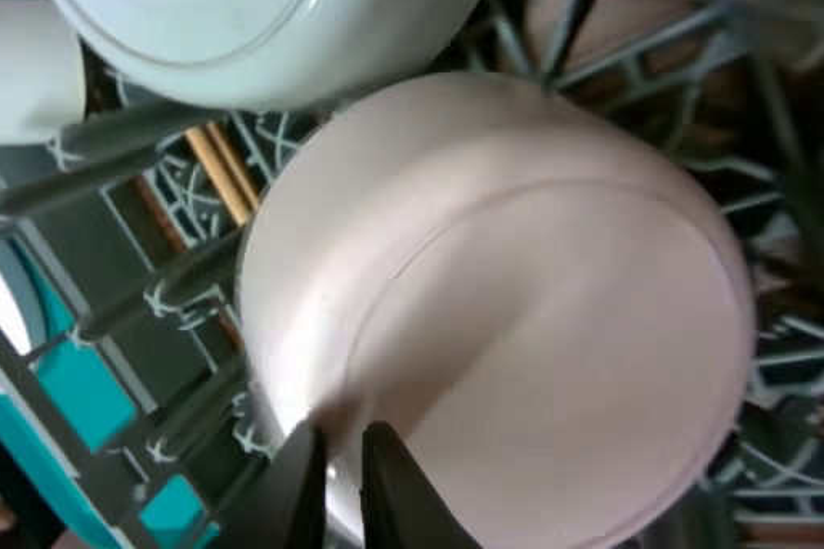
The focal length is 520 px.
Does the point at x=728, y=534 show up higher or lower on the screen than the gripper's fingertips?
Lower
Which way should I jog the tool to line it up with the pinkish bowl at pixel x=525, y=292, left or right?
Right
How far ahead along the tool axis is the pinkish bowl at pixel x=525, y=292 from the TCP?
0.7 cm
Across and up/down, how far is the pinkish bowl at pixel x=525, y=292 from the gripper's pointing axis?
3.1 cm right, 2.9 cm up
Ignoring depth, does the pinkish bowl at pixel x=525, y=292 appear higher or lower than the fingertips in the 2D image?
Higher
